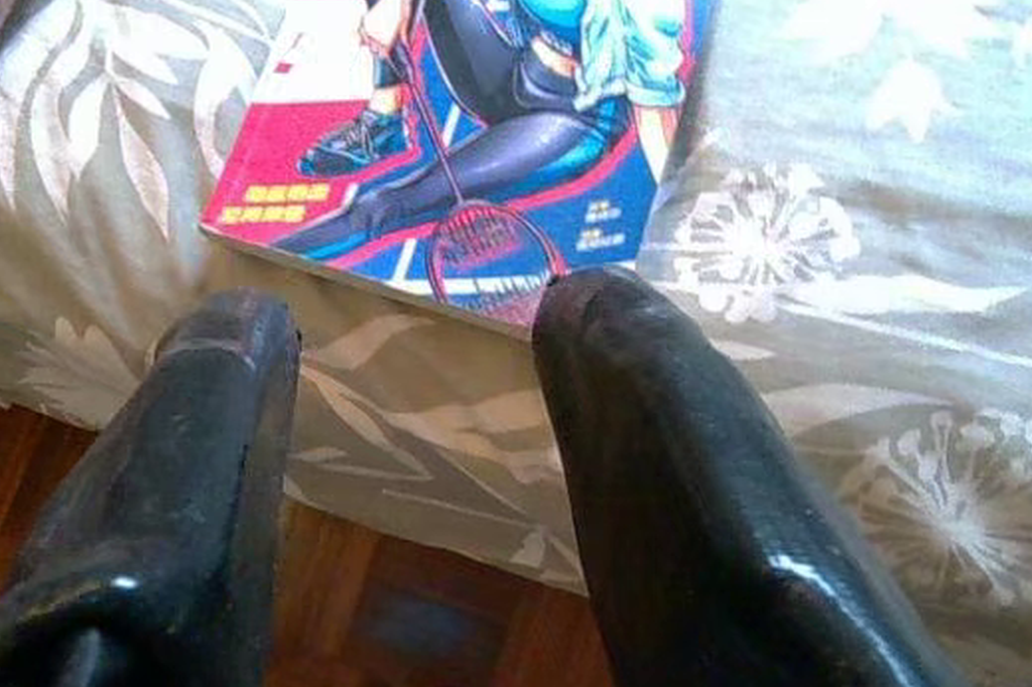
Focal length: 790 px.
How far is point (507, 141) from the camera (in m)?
0.272
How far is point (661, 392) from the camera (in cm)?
6.8
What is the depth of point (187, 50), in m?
0.299
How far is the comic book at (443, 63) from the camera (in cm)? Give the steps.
Real span ≈ 14.5 cm
Edge pixels: (286, 13), (672, 136)
Span in pixels = √((672 - 286)² + (136 - 13)²) = 405 px
Distance from the camera = focal length · real span / span in pixels = 790 · 14.5 / 405 = 28.3 cm
